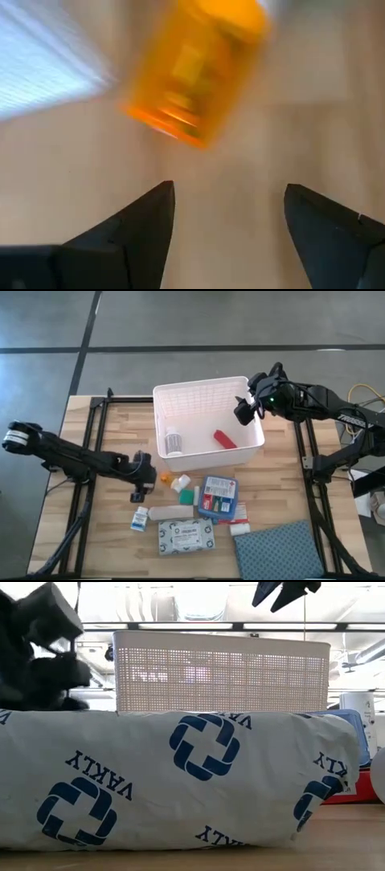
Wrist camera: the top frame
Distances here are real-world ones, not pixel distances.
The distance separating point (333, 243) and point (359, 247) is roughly 0.010 m.
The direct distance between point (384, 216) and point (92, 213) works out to 0.153 m.
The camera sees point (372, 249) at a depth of 0.055 m.
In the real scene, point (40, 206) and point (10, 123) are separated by 0.056 m, point to point.
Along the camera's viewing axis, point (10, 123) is 0.164 m out.
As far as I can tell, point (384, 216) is 0.124 m from the camera.
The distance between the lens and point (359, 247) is 0.059 m.
